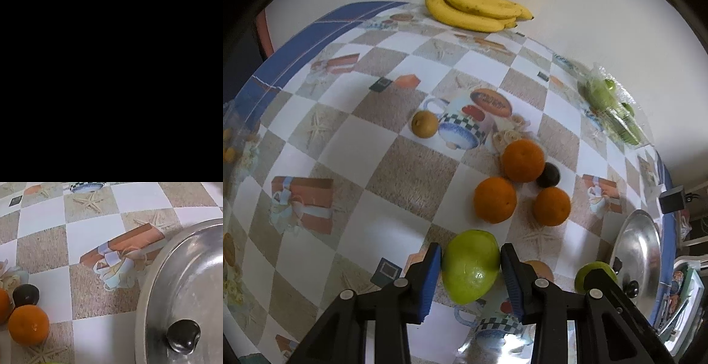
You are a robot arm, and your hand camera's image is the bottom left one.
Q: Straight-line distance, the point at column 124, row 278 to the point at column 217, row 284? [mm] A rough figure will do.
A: Roughly 92 mm in a straight line.
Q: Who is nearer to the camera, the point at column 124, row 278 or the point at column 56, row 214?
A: the point at column 124, row 278
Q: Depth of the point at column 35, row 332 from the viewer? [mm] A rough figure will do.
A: Close to 161 mm.
